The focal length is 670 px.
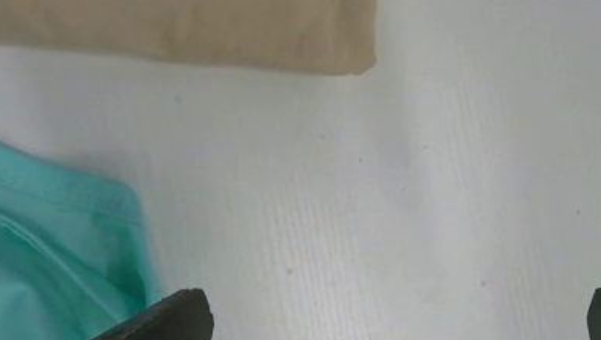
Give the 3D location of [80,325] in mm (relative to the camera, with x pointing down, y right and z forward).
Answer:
(58, -80, 259)

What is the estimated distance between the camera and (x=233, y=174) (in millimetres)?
289

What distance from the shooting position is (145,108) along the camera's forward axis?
0.279 meters

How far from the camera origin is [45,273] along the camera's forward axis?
25.6 cm

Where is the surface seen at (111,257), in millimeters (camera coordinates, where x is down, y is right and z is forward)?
(35, -72, 270)

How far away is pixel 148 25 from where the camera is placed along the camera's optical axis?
26.5 cm

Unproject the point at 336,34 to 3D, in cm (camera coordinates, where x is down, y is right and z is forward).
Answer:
(-5.7, 1.6, 28.7)

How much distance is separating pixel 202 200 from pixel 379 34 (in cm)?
11.0

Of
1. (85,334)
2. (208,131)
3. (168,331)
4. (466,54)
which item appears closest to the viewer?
(168,331)

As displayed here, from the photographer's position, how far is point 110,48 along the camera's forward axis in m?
0.266

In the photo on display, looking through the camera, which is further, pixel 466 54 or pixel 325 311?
pixel 466 54

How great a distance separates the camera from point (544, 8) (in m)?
0.336

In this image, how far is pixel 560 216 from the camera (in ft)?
1.115

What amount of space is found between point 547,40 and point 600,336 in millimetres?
241

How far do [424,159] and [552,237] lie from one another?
0.088m

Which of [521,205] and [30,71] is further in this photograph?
[521,205]

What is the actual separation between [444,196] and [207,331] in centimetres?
19.1

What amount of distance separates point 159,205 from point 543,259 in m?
0.195

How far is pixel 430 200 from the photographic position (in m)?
0.317

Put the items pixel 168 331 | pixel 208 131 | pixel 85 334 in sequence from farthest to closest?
pixel 208 131, pixel 85 334, pixel 168 331

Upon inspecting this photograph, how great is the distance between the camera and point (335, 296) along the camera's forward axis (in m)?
0.302

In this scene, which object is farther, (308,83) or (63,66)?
(308,83)
